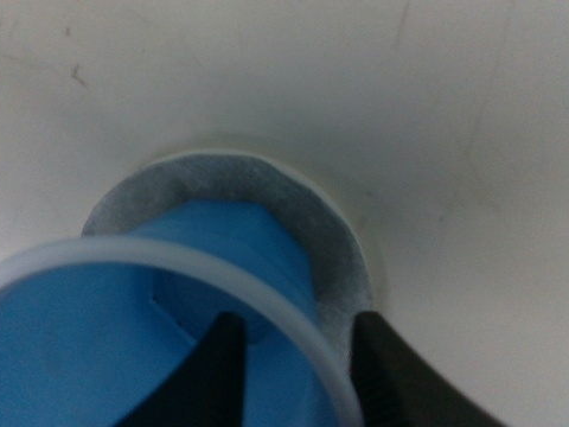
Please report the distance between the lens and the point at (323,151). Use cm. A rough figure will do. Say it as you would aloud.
fourteen centimetres
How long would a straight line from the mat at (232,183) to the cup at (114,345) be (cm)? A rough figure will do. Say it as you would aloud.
six centimetres
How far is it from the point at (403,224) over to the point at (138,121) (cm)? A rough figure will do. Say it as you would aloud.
eight centimetres
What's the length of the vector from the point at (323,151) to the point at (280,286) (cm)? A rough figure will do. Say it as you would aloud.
four centimetres
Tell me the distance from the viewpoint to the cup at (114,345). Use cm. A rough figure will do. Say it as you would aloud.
fifteen centimetres
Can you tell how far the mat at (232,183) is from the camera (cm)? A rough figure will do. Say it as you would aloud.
fourteen centimetres
